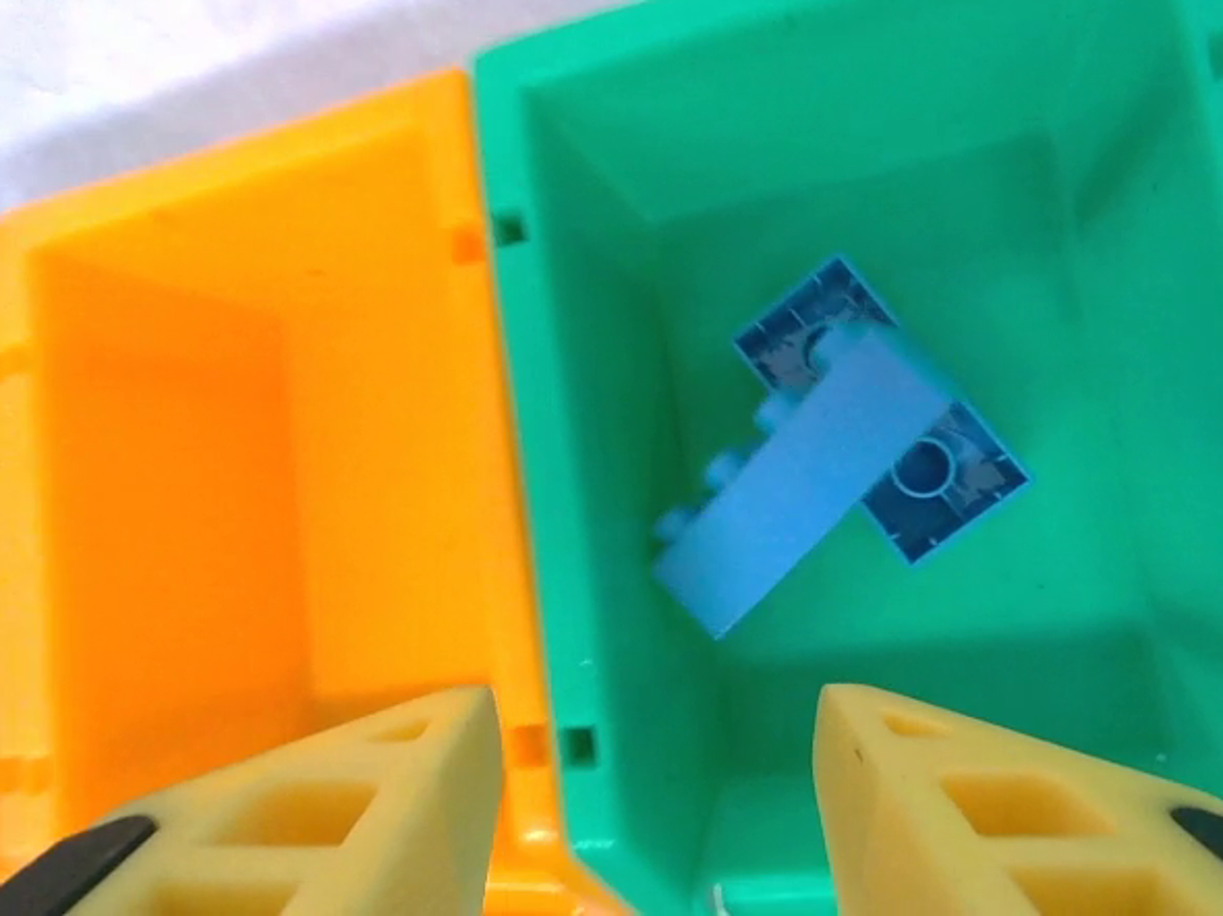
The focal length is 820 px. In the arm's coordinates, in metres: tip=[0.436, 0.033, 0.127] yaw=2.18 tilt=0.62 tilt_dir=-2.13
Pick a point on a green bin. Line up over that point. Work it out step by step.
Green bin: pixel (1151, 210)
Where the gripper would land: (777, 608)
Gap right in the picture ≈ 0.072 m
Gap up in the picture ≈ 0.074 m
Picture right, in the arm's axes = (cos(yaw), sin(yaw)) = (cos(2.18), sin(2.18)) = (-0.572, 0.820)
Picture up, in the arm's axes = (-sin(yaw), cos(yaw)) = (-0.820, -0.572)
Move = gap right * picture right + gap up * picture up = 0.072 * (-0.572, 0.820) + 0.074 * (-0.820, -0.572) = (-0.102, 0.017) m
Target = tip + move = (0.436, 0.033) + (-0.102, 0.017) = (0.334, 0.050) m
Distance to move = sqrt((-0.102)^2 + 0.017^2) = 0.103 m
Already lined up (within 0.02 m)? 0.103 >= 0.02, so no
